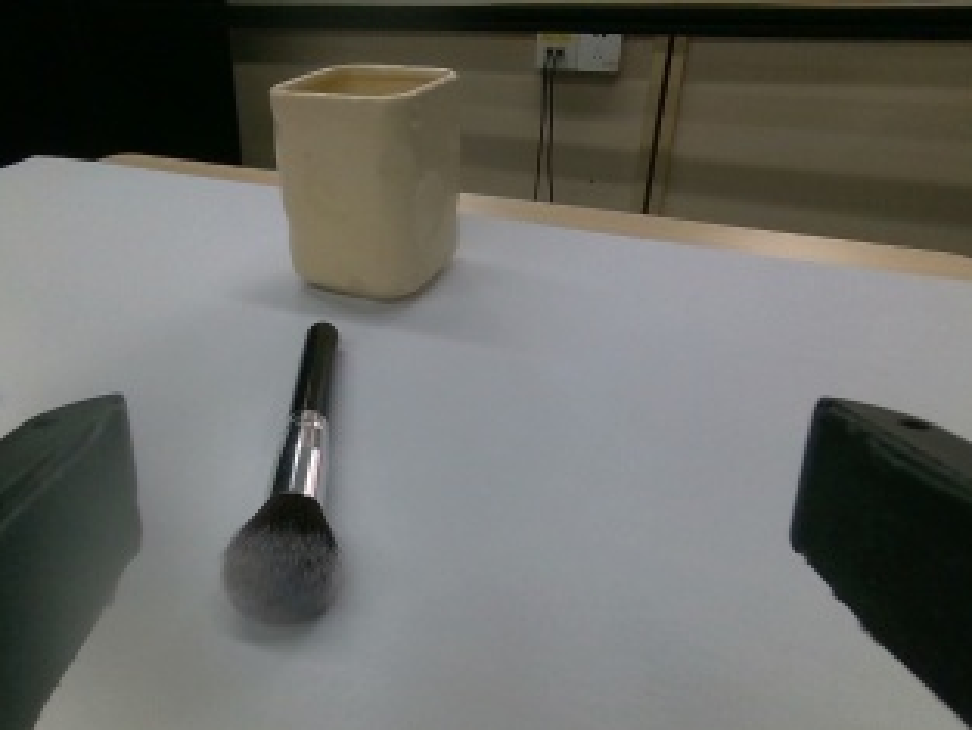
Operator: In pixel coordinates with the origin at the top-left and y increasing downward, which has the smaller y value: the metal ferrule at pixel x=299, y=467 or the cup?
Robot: the cup
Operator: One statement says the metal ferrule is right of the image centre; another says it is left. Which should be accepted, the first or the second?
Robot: the second
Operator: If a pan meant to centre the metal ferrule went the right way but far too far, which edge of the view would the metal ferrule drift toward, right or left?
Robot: right
